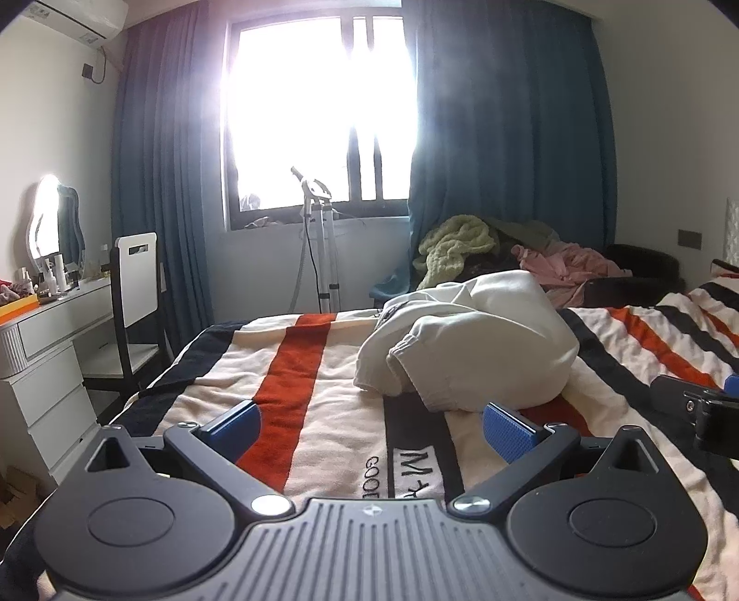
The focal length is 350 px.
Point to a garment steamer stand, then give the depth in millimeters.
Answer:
[323, 241], 1748 millimeters

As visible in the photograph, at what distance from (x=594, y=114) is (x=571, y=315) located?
6.104ft

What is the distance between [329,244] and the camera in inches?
71.86

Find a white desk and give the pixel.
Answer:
[51,333]

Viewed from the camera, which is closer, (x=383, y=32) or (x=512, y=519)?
(x=512, y=519)

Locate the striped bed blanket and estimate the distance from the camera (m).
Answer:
(286, 370), 0.602 m

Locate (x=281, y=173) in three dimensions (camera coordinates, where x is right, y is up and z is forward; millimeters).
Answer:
(-580, 895, 1908)

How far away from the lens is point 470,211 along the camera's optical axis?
1791 millimetres

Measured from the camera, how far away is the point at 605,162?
1733mm

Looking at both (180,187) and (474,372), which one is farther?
(180,187)

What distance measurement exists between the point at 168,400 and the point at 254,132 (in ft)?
6.289

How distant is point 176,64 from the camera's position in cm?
143.5

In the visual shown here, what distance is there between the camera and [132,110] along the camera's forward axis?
148.0 cm

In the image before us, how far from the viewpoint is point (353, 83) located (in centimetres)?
174.6

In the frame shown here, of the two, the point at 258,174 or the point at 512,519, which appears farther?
the point at 258,174

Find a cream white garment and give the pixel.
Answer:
(471, 342)

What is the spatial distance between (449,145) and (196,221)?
1479 mm

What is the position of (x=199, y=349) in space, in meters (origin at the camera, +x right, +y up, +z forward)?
(-0.378, -0.062, 0.664)

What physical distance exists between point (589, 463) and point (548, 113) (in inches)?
89.56

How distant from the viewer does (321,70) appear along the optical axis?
172.2cm

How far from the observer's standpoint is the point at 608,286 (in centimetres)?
122.5
